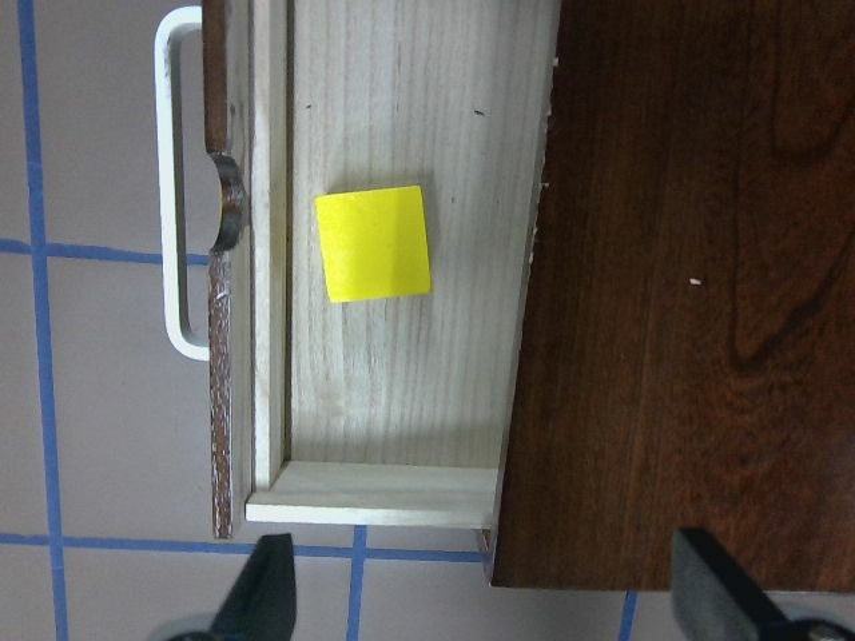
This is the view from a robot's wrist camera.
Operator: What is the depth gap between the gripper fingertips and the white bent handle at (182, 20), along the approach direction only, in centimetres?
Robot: Roughly 13.4 cm.
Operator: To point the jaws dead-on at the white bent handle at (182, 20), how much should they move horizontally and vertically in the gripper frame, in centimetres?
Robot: 12.4 cm to the left and 17.8 cm up.
